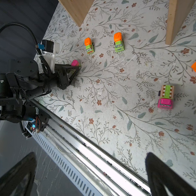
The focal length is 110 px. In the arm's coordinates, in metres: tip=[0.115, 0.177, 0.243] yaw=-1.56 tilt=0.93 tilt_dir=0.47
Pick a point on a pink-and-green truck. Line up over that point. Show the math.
Pink-and-green truck: at (165, 98)
Spot straight below the gripper: (135, 143)
Offset right in the image ≈ 0.082 m
Offset up in the image ≈ 0.092 m
Image right, in the arm's axes = (cos(yaw), sin(yaw)) = (cos(-1.56), sin(-1.56)) = (0.011, -1.000)
Image up, in the arm's axes = (-sin(yaw), cos(yaw)) = (1.000, 0.011)
Move = offset right × image right + offset up × image up = 0.082 × (0.011, -1.000) + 0.092 × (1.000, 0.011) = (0.093, -0.081) m
Goal = tip + move = (0.115, 0.177) + (0.093, -0.081) = (0.208, 0.096) m
Distance to move = √(0.093² + (-0.081)²) = 0.123 m
Lined up already (within 0.02 m)? 0.123 ≥ 0.02, so no
